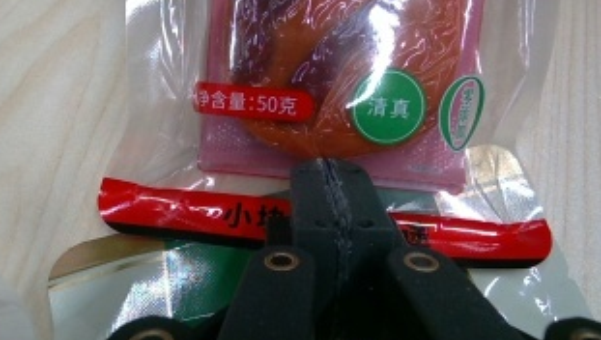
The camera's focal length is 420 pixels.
Q1. What's the spatial distance between pixel x=0, y=93 and pixel x=238, y=80?
Options: 0.244 m | 0.081 m | 0.047 m | 0.141 m
A1. 0.081 m

Q2. I need to know: is pixel x=0, y=93 nearer the camera than pixel x=296, y=109 is?
Options: No | Yes
A2. No

Q3. Camera distance of pixel x=228, y=163?
Options: 0.243 m | 0.168 m | 0.116 m | 0.351 m
A3. 0.116 m

